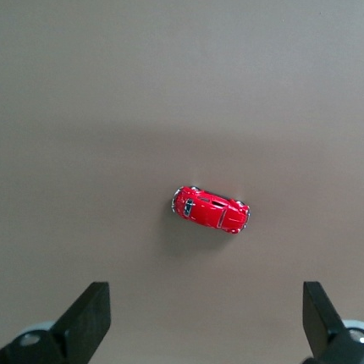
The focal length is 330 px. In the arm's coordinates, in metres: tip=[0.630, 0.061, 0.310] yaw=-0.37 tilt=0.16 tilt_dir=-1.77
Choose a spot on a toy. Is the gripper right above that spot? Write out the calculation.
Toy: pixel (210, 208)
Spot straight below the gripper: (214, 154)
Gap right in the image ≈ -0.007 m
Gap up in the image ≈ -0.068 m
Image right, in the arm's axes = (cos(yaw), sin(yaw)) = (cos(-0.37), sin(-0.37)) = (0.932, -0.362)
Image up, in the arm's axes = (-sin(yaw), cos(yaw)) = (0.362, 0.932)
Move = gap right × image right + gap up × image up = -0.007 × (0.932, -0.362) + (-0.068) × (0.362, 0.932) = (-0.031, -0.061) m
New position = tip + move = (0.630, 0.061) + (-0.031, -0.061) = (0.599, 0.000) m
Distance to move = √((-0.031)² + (-0.061)²) = 0.068 m
Lined up (within 0.02 m)? 0.068 ≥ 0.02, so no
